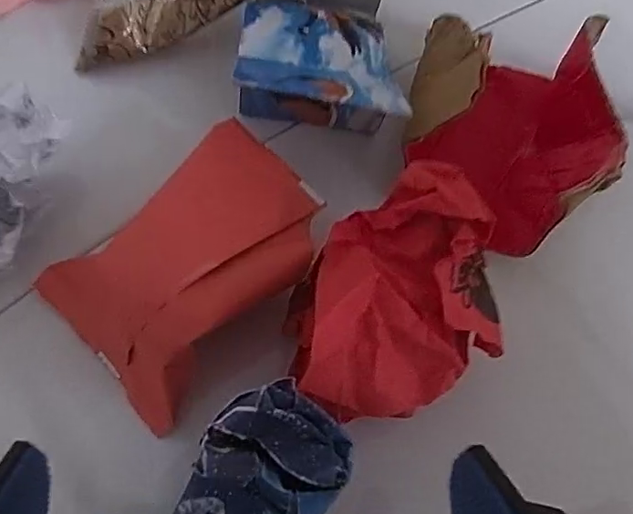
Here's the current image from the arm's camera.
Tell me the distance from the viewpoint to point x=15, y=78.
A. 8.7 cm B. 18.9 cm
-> B.
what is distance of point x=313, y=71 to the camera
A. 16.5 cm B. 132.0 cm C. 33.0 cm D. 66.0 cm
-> A.
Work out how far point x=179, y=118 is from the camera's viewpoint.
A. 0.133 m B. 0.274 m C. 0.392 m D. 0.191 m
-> D.
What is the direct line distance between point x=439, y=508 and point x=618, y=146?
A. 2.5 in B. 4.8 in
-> B.
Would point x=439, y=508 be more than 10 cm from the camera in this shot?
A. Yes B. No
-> A.
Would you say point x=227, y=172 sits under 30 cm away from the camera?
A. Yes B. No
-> A.
